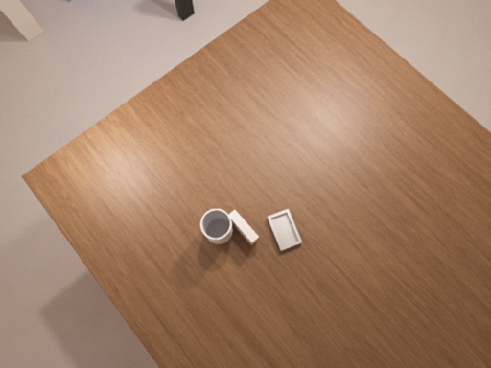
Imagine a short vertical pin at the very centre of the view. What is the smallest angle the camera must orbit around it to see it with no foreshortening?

73 deg

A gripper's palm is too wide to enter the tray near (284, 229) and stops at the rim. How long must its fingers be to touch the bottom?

0.9 centimeters

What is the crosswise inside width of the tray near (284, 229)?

4.4 centimeters

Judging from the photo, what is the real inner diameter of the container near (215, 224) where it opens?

6.4 centimeters

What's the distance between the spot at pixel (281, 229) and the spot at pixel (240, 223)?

11.4 centimeters

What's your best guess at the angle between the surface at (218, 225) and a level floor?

0 deg

